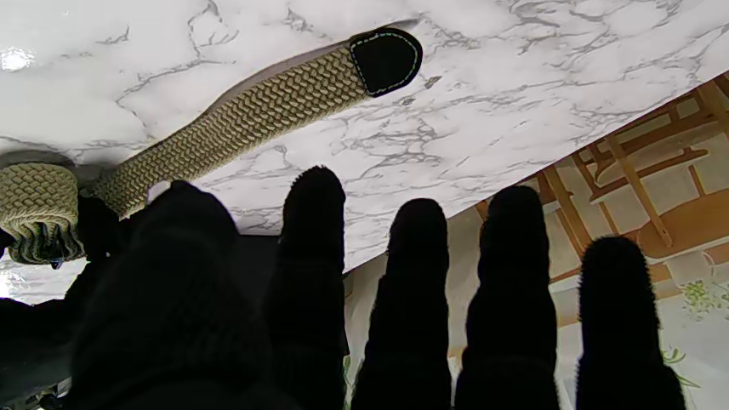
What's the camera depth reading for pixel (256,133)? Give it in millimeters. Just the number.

282

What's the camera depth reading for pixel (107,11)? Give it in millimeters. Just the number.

199

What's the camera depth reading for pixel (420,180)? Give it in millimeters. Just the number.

485

